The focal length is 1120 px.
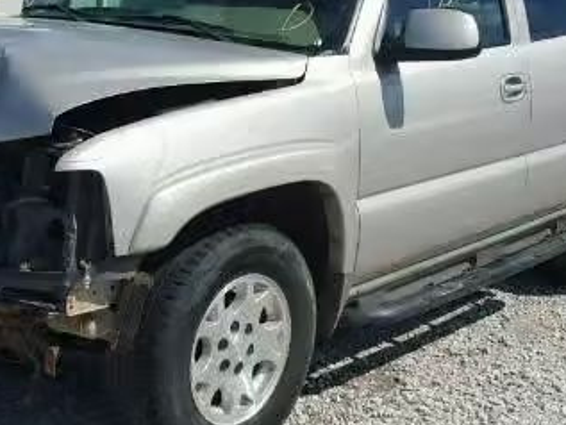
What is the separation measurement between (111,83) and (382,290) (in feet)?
5.27

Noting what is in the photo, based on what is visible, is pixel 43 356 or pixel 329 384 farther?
pixel 329 384

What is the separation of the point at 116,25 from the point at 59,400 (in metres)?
1.50

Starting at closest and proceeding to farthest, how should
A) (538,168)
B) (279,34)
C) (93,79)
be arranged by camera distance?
(93,79)
(279,34)
(538,168)

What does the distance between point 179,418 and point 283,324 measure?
545 mm

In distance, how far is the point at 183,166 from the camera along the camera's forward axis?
345 cm

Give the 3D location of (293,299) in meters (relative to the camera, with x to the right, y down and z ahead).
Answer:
(0.04, 0.30, 3.95)

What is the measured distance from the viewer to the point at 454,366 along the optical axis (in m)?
4.99

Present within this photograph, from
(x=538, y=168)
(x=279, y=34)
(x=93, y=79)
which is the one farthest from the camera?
(x=538, y=168)

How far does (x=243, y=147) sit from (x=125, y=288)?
0.61 m

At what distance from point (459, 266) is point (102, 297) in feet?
6.72

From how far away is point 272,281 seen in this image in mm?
3877

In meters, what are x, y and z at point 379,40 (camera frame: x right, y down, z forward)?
(0.37, -0.65, 4.23)

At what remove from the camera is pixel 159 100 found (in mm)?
3667

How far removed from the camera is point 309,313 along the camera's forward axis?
13.2 feet

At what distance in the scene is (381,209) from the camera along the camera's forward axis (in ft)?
14.0

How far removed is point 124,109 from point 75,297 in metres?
0.65

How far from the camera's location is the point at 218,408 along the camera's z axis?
3846 mm

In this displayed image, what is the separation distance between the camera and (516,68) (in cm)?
495

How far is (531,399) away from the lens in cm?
470

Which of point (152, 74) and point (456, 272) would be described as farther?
point (456, 272)

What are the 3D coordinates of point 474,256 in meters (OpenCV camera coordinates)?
(0.84, 0.19, 5.02)

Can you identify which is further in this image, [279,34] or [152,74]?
[279,34]
